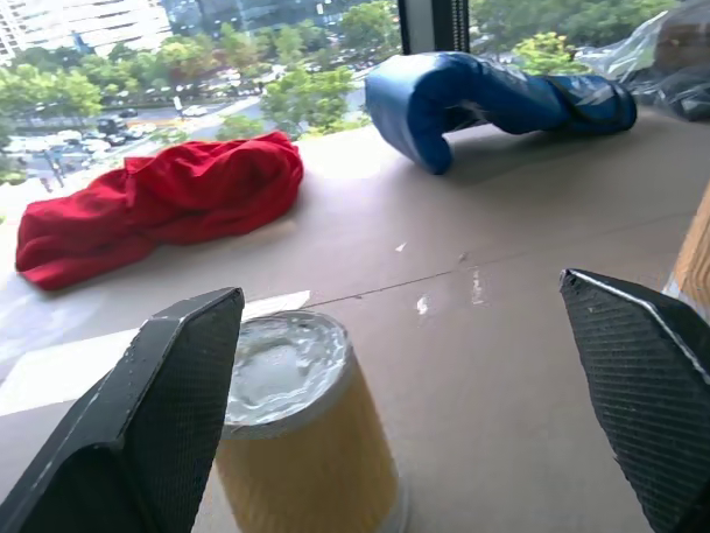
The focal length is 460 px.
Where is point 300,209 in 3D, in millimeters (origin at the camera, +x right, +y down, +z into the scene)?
(-52, -54, 439)

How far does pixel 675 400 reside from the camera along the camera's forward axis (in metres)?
0.064

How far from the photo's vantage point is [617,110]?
46.2 cm

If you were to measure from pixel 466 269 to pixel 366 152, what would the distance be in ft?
0.925

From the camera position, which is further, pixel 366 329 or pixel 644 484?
pixel 366 329

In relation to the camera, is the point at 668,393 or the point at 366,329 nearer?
the point at 668,393

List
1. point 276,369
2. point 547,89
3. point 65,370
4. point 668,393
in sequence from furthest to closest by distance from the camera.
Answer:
point 547,89 → point 65,370 → point 276,369 → point 668,393

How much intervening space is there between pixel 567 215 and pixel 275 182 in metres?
0.252

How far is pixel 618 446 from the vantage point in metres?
0.079

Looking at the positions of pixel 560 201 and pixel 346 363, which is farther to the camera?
pixel 560 201

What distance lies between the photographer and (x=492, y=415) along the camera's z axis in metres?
0.203

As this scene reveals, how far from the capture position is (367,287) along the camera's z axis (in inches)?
11.99

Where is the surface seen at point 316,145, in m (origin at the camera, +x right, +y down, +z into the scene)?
(-0.050, -0.158, 0.603)

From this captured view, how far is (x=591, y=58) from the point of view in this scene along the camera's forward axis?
24.69 inches

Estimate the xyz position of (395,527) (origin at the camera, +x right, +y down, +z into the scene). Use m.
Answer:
(0.014, 0.092, 0.160)

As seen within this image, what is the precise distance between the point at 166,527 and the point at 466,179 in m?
0.411

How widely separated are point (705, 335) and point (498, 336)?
0.605ft

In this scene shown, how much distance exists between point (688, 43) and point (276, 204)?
1.651 ft

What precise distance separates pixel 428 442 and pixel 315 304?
0.419 ft

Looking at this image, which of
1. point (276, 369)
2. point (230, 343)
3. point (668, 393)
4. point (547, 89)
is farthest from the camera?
point (547, 89)

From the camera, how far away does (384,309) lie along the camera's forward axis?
0.282 meters

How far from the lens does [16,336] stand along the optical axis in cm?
32.7

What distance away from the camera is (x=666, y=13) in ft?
1.867
